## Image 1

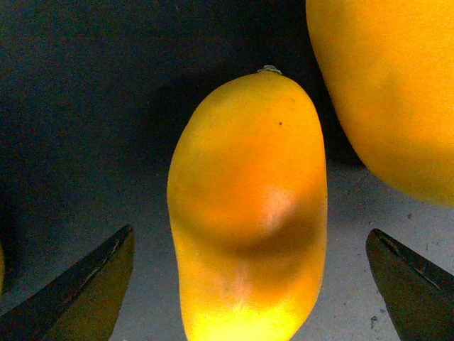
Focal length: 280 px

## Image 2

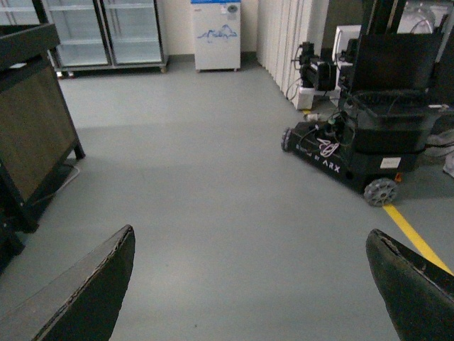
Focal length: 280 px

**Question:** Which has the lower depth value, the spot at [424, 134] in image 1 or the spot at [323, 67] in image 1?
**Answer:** the spot at [424, 134] in image 1

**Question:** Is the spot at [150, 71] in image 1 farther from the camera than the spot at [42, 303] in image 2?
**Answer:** yes

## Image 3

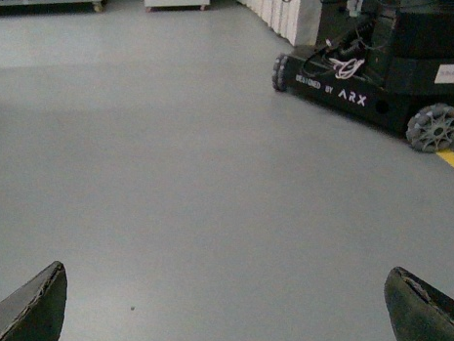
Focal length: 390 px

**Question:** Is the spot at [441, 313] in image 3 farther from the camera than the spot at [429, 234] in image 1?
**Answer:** no

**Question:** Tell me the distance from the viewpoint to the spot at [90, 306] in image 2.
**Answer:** about 7.3 cm

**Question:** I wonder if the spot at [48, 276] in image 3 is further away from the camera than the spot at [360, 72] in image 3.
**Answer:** no

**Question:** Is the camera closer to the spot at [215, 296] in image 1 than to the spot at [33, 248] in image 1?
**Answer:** yes

